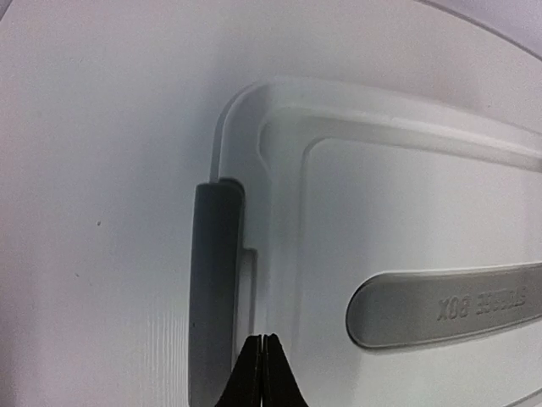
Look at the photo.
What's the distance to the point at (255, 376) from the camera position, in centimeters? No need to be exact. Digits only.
7

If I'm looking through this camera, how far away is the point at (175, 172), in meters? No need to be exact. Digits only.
0.27

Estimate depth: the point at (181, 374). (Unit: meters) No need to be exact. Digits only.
0.24

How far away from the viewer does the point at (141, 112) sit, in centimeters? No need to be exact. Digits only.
28

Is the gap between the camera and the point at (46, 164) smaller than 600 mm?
yes

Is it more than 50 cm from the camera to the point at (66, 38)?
no

